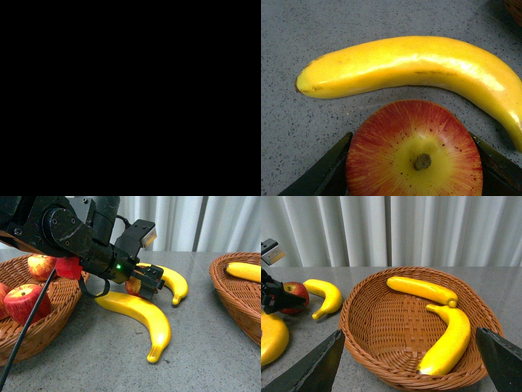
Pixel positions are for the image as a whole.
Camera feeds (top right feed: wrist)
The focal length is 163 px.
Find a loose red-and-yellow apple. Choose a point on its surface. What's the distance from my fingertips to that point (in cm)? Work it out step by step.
Where the fingertips would meet: at (405, 134), depth: about 10.2 cm
Loose red-and-yellow apple: at (414, 151), depth: about 6.9 cm
Forward = object depth - fingertip depth = 6.9 - 10.2 = -3.3 cm
Right of the fingertips: about 0.1 cm
Down from the fingertips: about 0.0 cm
Total distance = sqrt(forward^2 + right^2 + down^2) = sqrt((-3.3)^2 + 0.1^2 + 0.0^2) = 3.3 cm
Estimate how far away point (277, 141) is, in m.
0.140
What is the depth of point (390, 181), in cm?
6.4
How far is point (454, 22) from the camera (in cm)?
18.7
